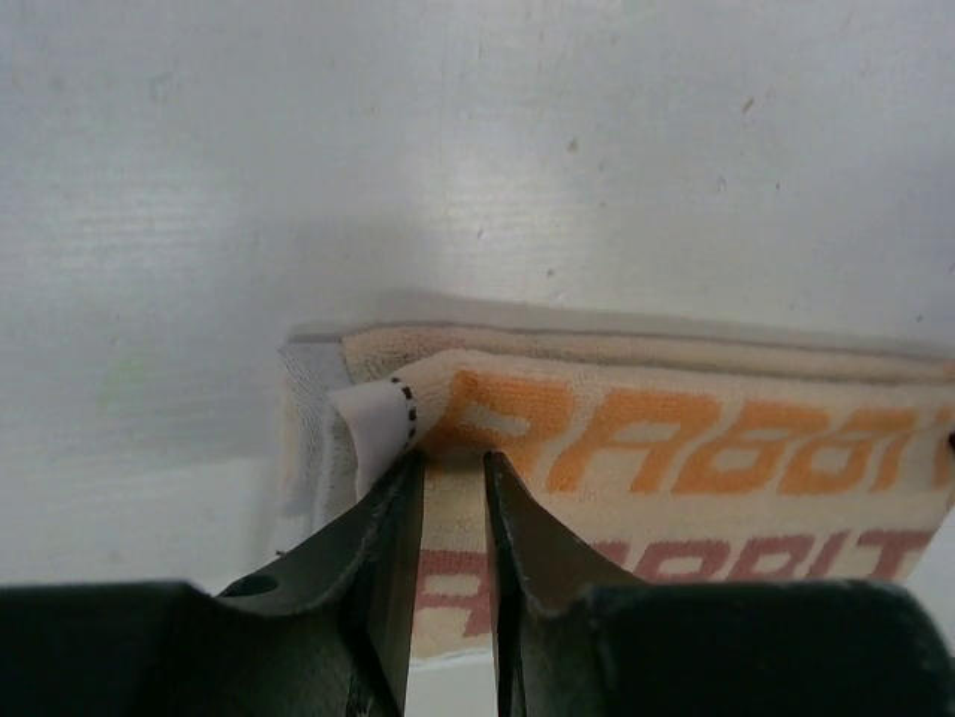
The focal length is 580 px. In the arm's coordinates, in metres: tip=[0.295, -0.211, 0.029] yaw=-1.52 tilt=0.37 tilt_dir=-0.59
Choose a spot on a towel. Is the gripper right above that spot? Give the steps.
Towel: pixel (697, 459)
Where the gripper would land: (452, 450)
Gap right in the image ≈ 0.074 m
Gap up in the image ≈ -0.017 m
Image right, in the arm's axes = (cos(yaw), sin(yaw)) = (cos(-1.52), sin(-1.52)) = (0.051, -0.999)
Image up, in the arm's axes = (-sin(yaw), cos(yaw)) = (0.999, 0.051)
Move = gap right × image right + gap up × image up = 0.074 × (0.051, -0.999) + (-0.017) × (0.999, 0.051) = (-0.013, -0.075) m
Target = tip + move = (0.295, -0.211) + (-0.013, -0.075) = (0.282, -0.286) m
Length of the move = √((-0.013)² + (-0.075)²) = 0.076 m
Lined up (within 0.02 m)? 0.076 ≥ 0.02, so no
